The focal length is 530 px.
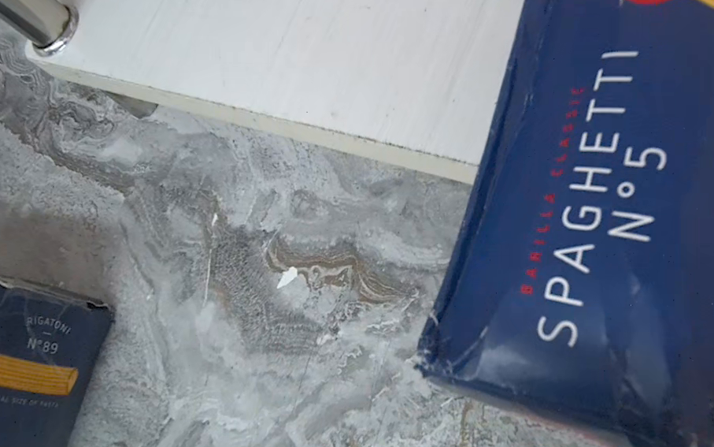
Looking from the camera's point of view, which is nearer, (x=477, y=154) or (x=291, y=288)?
(x=477, y=154)

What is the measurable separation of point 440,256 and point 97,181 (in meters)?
0.237

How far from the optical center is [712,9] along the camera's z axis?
118 millimetres

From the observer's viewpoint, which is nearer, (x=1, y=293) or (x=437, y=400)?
(x=437, y=400)

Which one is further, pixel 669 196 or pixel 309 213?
pixel 309 213

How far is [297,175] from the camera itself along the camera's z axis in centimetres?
29.2

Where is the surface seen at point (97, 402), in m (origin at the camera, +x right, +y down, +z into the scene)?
(-0.136, 0.090, 0.293)

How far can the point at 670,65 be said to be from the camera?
0.117m

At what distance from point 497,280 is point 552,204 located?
2.1cm

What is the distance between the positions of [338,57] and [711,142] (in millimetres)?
146

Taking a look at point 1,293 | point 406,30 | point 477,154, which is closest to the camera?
point 477,154

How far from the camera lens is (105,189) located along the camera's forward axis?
1.154ft

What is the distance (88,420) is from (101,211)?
11.9 centimetres

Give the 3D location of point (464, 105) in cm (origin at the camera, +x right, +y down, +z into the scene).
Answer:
(3.9, -3.9, 18.7)

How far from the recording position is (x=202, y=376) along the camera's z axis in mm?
271

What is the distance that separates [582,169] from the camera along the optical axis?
0.118 m

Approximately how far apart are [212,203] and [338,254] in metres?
0.089

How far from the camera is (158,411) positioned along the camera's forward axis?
27.5 cm

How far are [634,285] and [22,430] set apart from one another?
279mm

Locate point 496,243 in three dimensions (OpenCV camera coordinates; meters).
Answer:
(0.033, 0.005, 0.123)

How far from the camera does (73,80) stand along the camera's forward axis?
1.012 feet

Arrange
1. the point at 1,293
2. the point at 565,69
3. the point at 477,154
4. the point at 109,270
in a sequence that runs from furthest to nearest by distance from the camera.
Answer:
1. the point at 109,270
2. the point at 1,293
3. the point at 477,154
4. the point at 565,69

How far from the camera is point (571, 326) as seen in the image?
0.359ft
